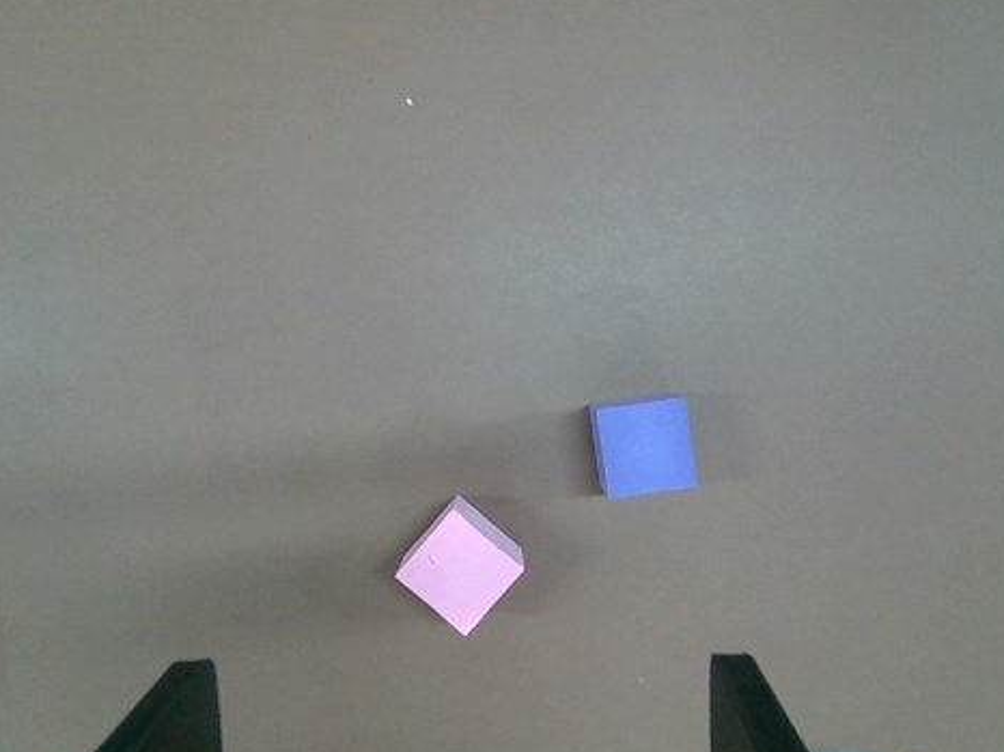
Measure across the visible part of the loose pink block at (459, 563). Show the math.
Real size ~ 6.7 cm
Opposite edges: (423, 533), (500, 598)
Size in pixels = sqrt((500 - 423)**2 + (598 - 533)**2) = 101 px
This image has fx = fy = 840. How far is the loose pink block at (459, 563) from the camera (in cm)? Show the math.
Distance from the camera = focal length * real size / size in pixels = 840 * 6.7 / 101 = 55.7 cm
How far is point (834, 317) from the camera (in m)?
0.605
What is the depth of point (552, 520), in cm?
60.5
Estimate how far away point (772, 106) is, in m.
0.600
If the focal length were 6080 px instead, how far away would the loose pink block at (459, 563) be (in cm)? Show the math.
Distance from the camera = focal length * real size / size in pixels = 6080 * 6.7 / 101 = 403.3 cm
